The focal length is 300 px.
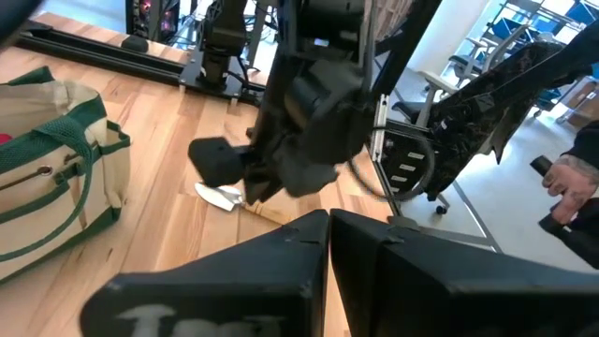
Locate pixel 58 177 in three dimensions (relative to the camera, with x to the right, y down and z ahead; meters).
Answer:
(-0.206, 0.005, 0.254)

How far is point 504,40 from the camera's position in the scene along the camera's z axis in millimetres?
3403

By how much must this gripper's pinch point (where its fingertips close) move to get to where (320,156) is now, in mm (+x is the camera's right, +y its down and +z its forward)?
(8, -33, 179)

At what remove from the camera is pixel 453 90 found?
1474mm

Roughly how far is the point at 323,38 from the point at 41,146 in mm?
256

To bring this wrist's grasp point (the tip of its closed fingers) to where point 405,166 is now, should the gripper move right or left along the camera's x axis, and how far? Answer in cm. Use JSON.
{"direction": "right", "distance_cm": 26.9}

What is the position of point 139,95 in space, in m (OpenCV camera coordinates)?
(-0.303, -0.144, 0.566)

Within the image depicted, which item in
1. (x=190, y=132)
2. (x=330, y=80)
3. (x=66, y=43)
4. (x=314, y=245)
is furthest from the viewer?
(x=66, y=43)

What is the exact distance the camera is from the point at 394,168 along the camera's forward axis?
2.653ft

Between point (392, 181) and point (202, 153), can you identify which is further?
point (392, 181)

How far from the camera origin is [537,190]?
2.893 meters

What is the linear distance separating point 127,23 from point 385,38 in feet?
7.737

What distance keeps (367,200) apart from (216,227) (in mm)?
277

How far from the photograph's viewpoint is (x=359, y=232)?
0.076 metres

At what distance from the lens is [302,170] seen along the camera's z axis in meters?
0.305

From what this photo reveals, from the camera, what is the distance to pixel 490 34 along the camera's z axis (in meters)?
3.715

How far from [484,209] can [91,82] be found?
2.585 meters

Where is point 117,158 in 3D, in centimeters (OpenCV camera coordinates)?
(-19.2, -1.3, 31.5)

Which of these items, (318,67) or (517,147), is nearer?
(318,67)

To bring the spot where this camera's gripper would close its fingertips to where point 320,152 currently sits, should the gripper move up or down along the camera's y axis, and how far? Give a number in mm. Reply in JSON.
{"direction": "up", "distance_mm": 37}

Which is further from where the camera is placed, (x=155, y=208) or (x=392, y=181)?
(x=392, y=181)

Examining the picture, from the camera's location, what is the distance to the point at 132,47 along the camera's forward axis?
0.659m

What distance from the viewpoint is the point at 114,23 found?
2.643m

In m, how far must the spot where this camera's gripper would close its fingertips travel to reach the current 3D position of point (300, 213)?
0.368

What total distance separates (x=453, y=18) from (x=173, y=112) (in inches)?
160.17

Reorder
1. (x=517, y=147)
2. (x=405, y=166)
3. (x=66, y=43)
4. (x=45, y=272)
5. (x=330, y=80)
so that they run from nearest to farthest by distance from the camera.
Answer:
(x=330, y=80)
(x=45, y=272)
(x=66, y=43)
(x=405, y=166)
(x=517, y=147)

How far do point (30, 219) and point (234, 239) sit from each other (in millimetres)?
211
